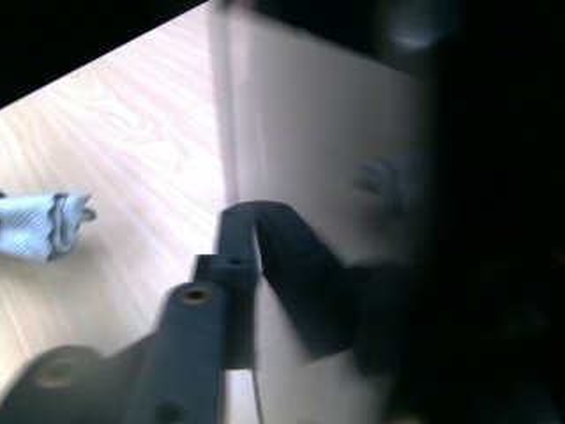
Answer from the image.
From where the camera is, is the point at [147, 378] the more distant one compared to the point at [135, 272]?
No.
Need to know the nearer one: the point at [251, 278] or the point at [83, 230].
The point at [251, 278].
I want to know how far the point at [143, 94] is from the camera. Roughly is fine.
41 cm.
